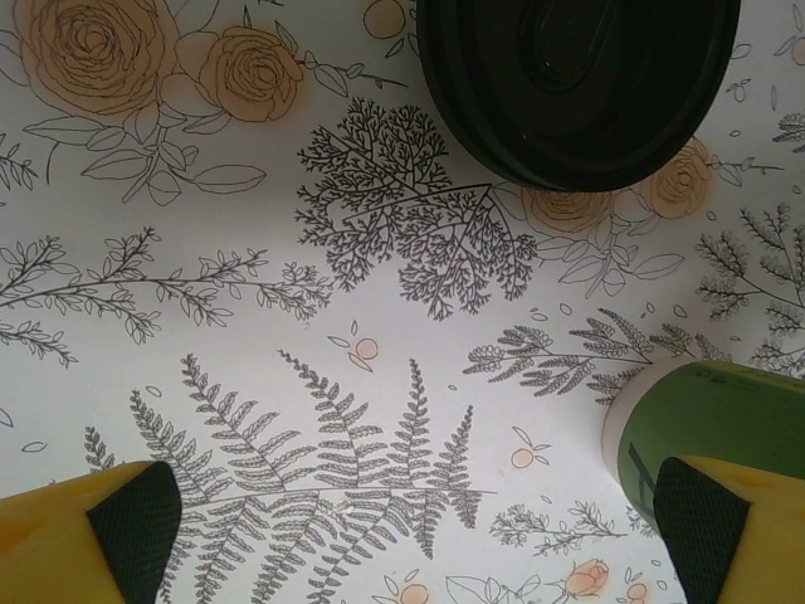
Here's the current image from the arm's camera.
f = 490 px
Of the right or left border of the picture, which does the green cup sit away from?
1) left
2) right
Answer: 1
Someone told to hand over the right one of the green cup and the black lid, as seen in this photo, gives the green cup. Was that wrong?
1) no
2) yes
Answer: 1
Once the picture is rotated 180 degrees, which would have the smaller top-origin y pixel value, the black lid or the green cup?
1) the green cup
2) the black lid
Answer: 1
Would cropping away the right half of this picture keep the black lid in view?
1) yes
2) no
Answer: 2
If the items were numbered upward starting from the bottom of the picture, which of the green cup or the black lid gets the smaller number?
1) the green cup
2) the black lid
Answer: 1
